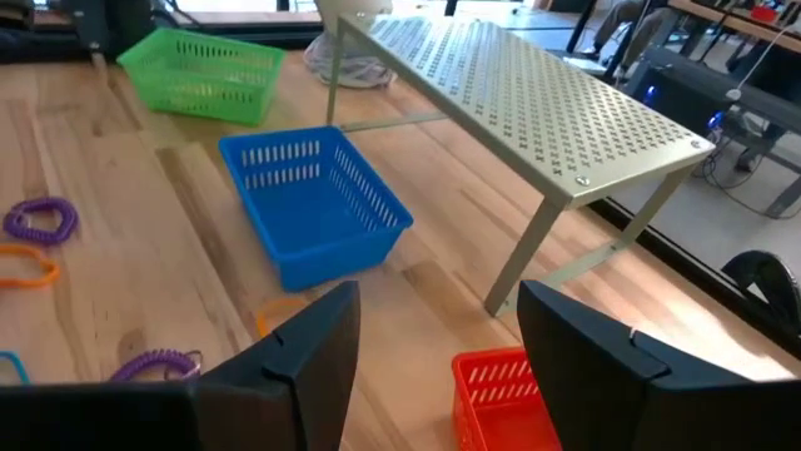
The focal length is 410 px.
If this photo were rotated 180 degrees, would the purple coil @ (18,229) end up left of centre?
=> no
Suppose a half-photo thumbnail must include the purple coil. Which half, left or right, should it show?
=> left
